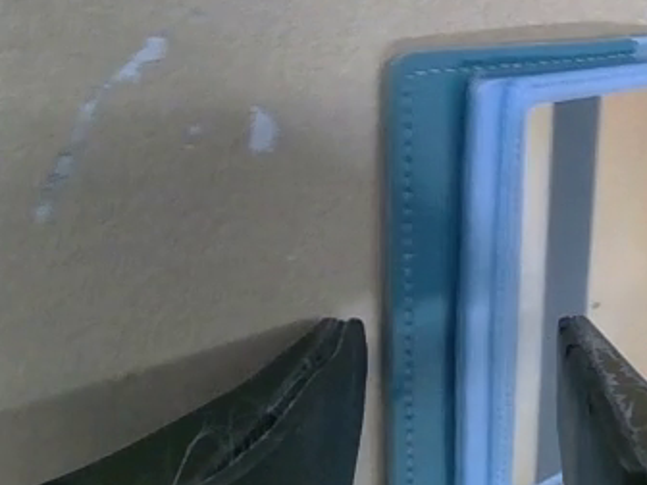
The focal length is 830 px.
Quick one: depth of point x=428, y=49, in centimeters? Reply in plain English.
Point x=428, y=49 appears at a camera distance of 14.6 cm.
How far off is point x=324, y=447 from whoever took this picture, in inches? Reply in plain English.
The camera sees point x=324, y=447 at a depth of 4.5 in.
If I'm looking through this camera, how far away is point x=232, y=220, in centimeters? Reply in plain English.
Point x=232, y=220 appears at a camera distance of 13.9 cm.
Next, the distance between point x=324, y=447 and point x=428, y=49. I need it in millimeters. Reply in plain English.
Going straight from point x=324, y=447 to point x=428, y=49 covers 72 mm.
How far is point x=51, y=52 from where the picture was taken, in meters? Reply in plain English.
The distance from the camera to point x=51, y=52 is 0.119 m.
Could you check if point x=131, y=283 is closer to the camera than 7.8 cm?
No
